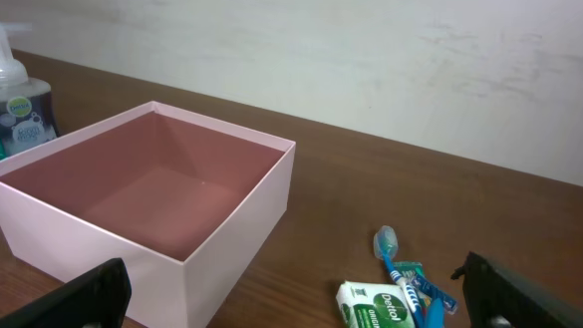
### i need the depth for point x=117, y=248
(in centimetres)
20.7 cm

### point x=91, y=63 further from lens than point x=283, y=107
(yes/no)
yes

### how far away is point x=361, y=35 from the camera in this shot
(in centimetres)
54.2 cm

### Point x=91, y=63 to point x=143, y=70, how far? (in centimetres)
15.5 cm

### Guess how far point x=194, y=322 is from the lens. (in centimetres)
23.0 cm

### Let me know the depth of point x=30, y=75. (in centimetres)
67.3 cm

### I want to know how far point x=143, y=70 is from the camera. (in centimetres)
71.8 cm

